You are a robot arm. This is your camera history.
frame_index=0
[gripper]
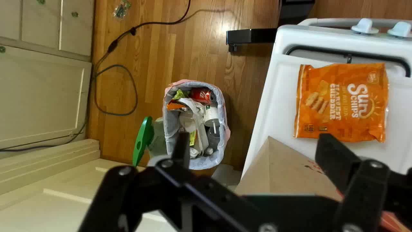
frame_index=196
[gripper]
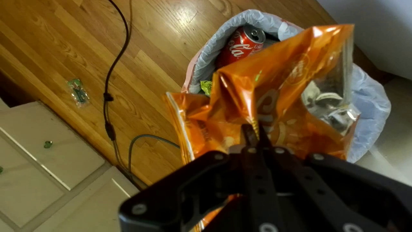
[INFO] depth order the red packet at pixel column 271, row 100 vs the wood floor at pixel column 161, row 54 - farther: the wood floor
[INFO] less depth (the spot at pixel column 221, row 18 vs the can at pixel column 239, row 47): the can at pixel column 239, row 47
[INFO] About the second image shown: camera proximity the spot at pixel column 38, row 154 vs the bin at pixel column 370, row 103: the bin at pixel column 370, row 103
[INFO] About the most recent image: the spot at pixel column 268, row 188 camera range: 0.090 metres
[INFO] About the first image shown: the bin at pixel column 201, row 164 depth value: 0.997 metres
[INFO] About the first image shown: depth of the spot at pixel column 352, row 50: 0.462 metres
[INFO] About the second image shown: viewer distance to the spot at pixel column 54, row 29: 1.101 metres
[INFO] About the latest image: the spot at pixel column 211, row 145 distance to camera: 0.164 metres
